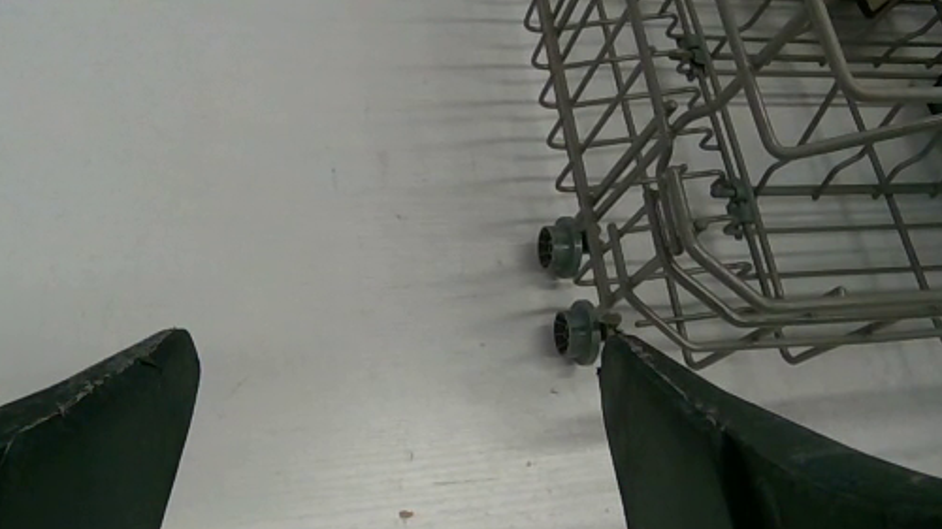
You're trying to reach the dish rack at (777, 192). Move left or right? Right
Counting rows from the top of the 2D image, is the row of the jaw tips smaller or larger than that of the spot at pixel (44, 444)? Smaller
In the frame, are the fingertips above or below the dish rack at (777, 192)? Below
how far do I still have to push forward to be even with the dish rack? About 10.2 inches
